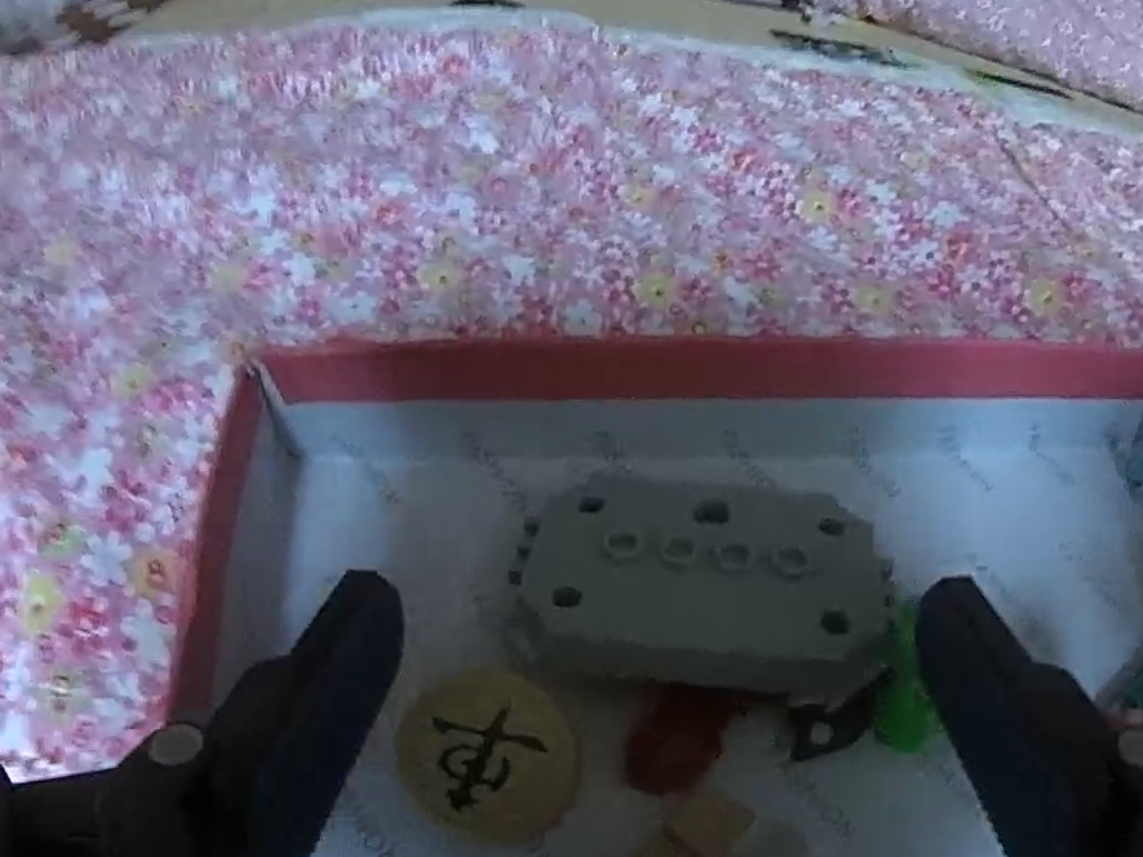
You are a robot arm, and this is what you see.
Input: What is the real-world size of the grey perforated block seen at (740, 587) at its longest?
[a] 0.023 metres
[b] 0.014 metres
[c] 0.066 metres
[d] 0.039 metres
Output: c
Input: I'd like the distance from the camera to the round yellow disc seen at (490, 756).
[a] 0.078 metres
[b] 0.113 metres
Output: b
